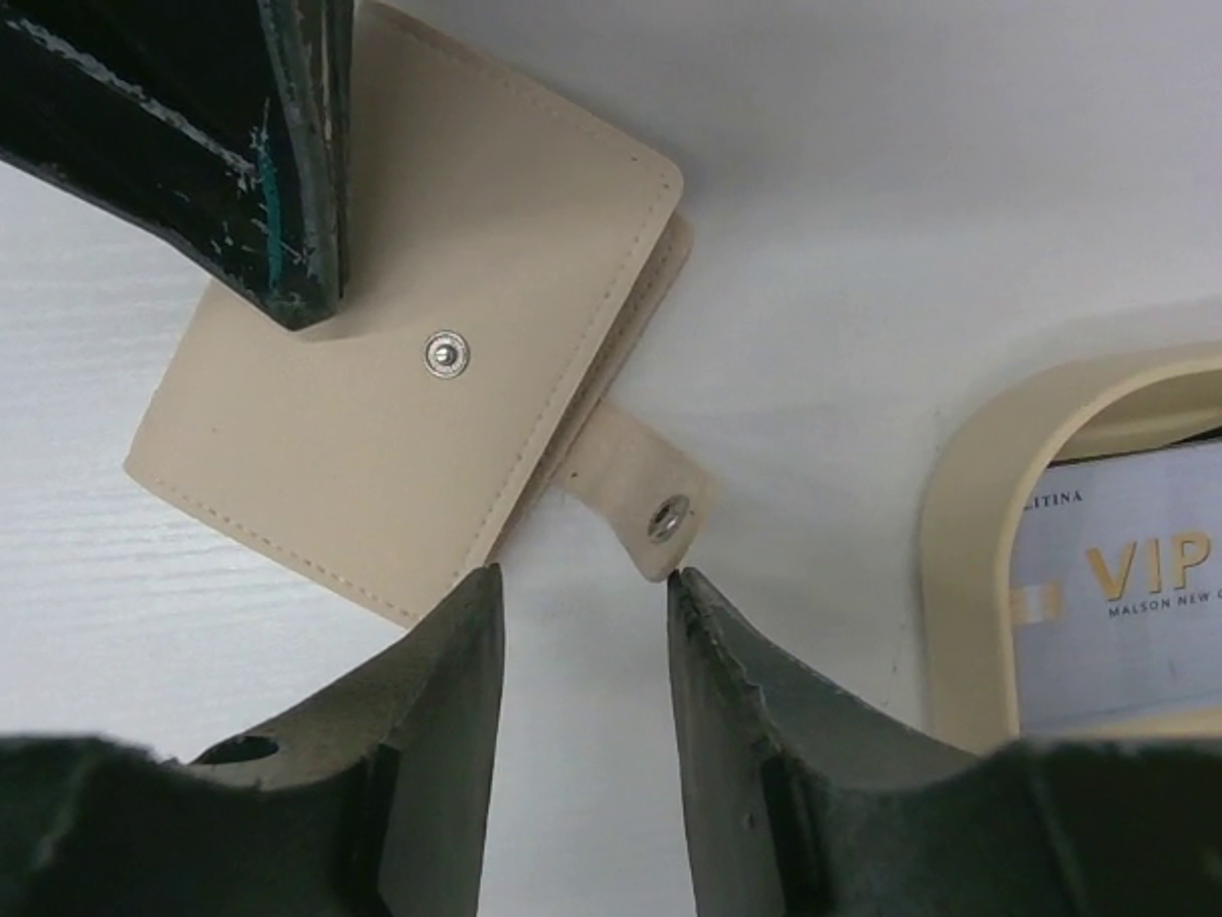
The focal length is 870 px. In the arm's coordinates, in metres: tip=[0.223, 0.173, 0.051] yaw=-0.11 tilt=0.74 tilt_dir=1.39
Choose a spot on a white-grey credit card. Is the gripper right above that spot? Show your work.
White-grey credit card: pixel (1196, 547)
Where the gripper would land: (572, 532)
Offset right in the picture ≈ 0.130 m
Offset up in the picture ≈ -0.002 m
Picture right, in the arm's axes = (cos(yaw), sin(yaw)) = (cos(-0.11), sin(-0.11)) = (0.994, -0.110)
Picture up, in the arm's axes = (-sin(yaw), cos(yaw)) = (0.110, 0.994)
Move = offset right × picture right + offset up × picture up = 0.130 × (0.994, -0.110) + (-0.002) × (0.110, 0.994) = (0.129, -0.016) m
Target = tip + move = (0.223, 0.173) + (0.129, -0.016) = (0.352, 0.157) m
Distance to move = √(0.129² + (-0.016)²) = 0.130 m
Lined up (within 0.02 m)? 0.130 ≥ 0.02, so no
